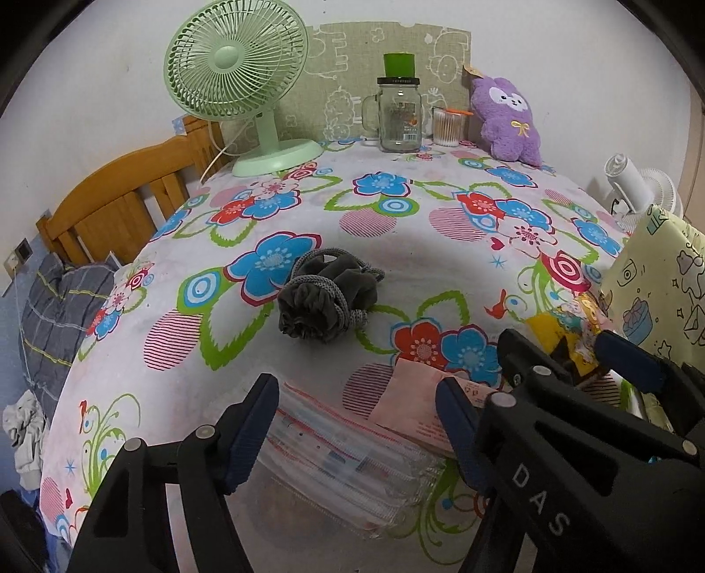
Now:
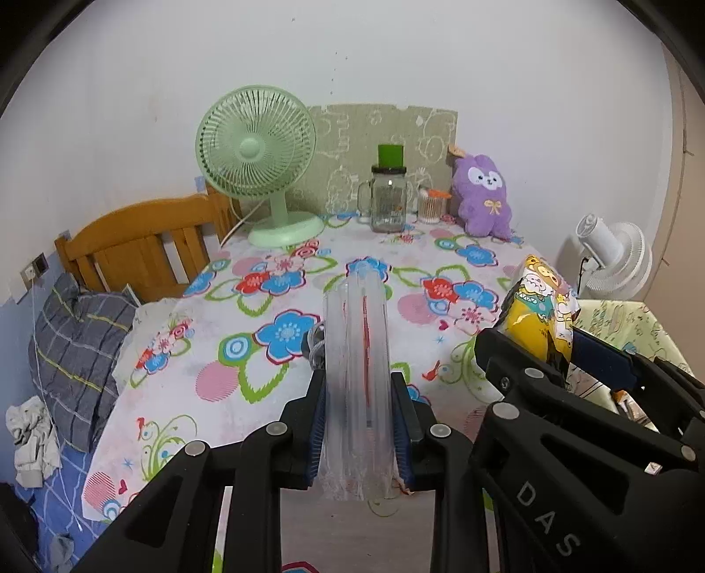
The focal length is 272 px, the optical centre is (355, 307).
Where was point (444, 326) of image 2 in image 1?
[498, 246]
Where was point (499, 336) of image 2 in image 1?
on the gripper
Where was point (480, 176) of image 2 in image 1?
[504, 97]
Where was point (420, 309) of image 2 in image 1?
[461, 224]
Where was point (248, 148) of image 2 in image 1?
[225, 57]
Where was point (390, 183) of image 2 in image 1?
[401, 94]
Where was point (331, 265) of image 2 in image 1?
[333, 182]
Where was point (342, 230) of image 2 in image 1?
[345, 152]
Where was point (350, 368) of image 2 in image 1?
moved
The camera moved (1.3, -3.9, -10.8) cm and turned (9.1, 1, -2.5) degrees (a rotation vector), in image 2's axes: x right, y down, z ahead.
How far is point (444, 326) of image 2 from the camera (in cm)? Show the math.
Match in image 1: (498, 246)
Lens distortion: too large to triangulate
Estimated depth ≈ 32.9 cm
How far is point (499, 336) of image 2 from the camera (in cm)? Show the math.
Match in image 1: it moves with the camera, so can't triangulate
Estimated depth ≈ 10.3 cm
